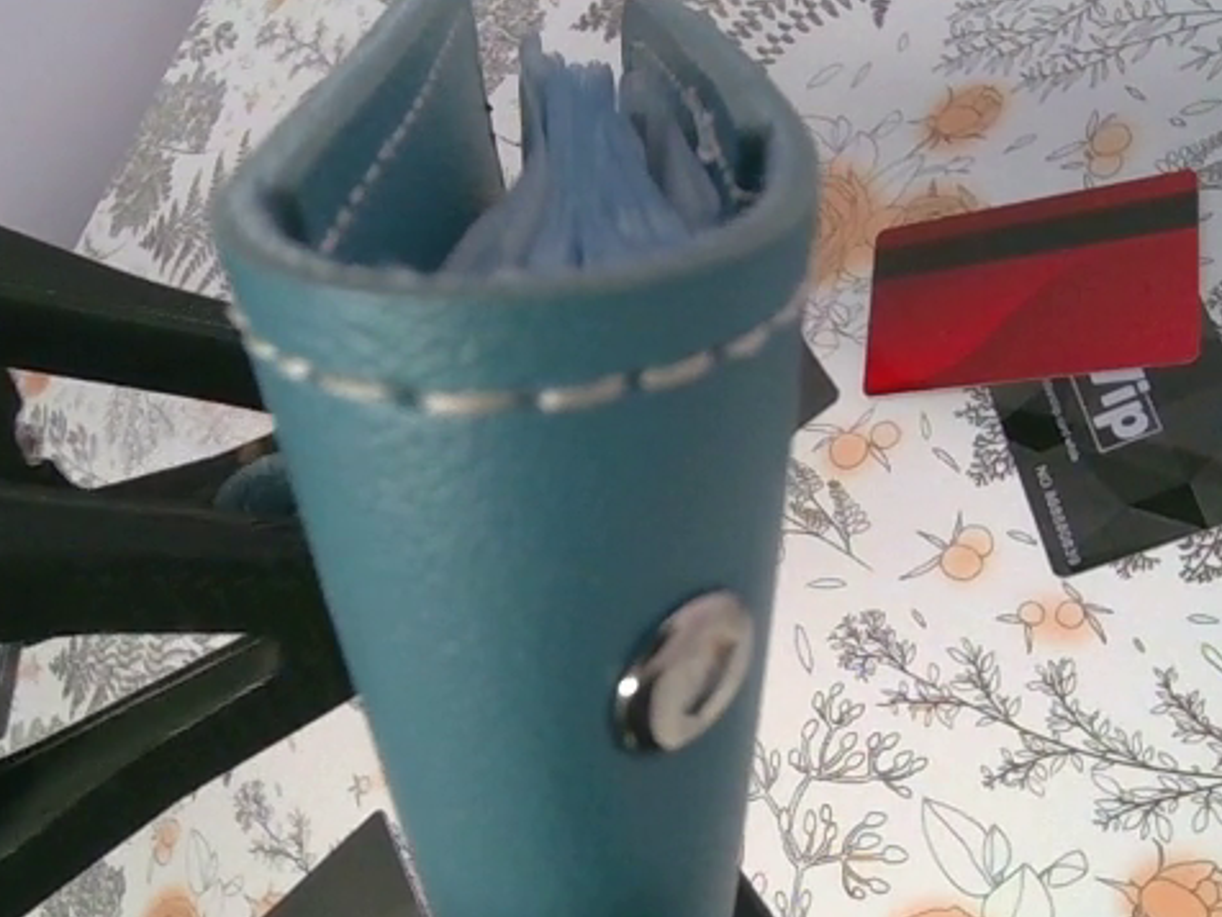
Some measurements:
Question: With equal real widths, which would appear wider in the image: the thin card at x=1141, y=450 or the metal snap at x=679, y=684?
Answer: the metal snap

Question: Towing the metal snap and the red card at x=1028, y=291 away from the lens together, is the red card at x=1028, y=291 the trailing one?
Answer: no

Question: If paper is unrolled rightward across the image from beyond both, which of the metal snap or the red card at x=1028, y=291 vanishes under it second?
Answer: the red card

Question: To push the metal snap toward the thin card at x=1141, y=450, should I put my hand on the left or right side of the metal snap, as seen from the camera?
Answer: left

Question: Which way should the gripper drift, right or left, to bump into the red card at x=1028, y=291?
Answer: right

